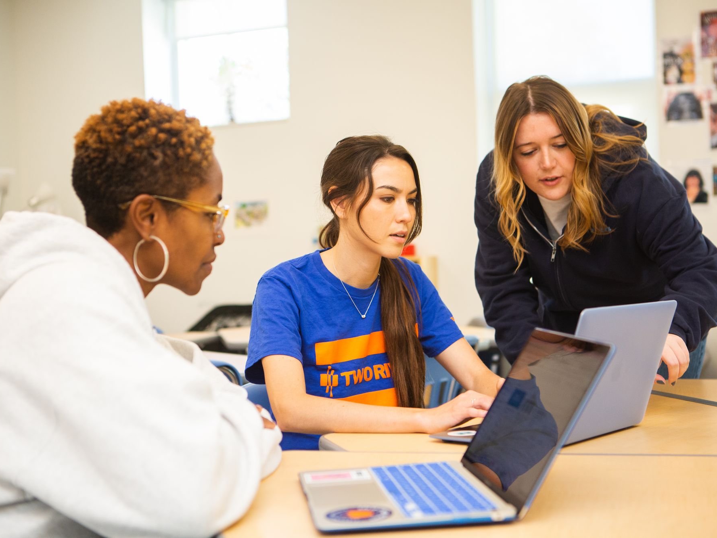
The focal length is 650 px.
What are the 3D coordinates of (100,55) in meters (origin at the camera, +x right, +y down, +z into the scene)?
(-2.05, -1.69, 5.18)

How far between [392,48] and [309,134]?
0.86 m

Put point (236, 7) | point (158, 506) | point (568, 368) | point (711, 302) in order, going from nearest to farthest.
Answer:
point (158, 506)
point (568, 368)
point (711, 302)
point (236, 7)

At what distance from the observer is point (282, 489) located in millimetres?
884

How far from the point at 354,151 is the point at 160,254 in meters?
0.79

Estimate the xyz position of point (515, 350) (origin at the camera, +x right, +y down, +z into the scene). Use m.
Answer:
(0.40, 0.21, 1.65)

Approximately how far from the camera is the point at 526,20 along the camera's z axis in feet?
14.7

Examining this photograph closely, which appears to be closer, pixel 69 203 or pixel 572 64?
pixel 572 64

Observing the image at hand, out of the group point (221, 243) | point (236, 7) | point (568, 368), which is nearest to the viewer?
point (568, 368)

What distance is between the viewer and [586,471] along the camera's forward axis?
3.10 ft

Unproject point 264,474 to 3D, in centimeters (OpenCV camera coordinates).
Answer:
(-13, 29, 92)

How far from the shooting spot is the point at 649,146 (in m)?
4.27

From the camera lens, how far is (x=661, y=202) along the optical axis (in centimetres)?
162

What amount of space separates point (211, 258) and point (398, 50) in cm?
389

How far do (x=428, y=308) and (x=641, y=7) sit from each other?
11.5 feet

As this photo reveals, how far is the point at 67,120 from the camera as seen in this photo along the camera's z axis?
5325 mm

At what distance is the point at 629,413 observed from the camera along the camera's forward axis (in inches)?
47.0

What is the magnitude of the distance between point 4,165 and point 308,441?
4.88 meters

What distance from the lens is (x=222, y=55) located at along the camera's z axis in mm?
5199

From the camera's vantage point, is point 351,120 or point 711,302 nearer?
point 711,302

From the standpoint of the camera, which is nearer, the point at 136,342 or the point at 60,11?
the point at 136,342

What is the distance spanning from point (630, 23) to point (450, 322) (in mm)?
3445

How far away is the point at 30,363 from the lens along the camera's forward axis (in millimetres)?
725
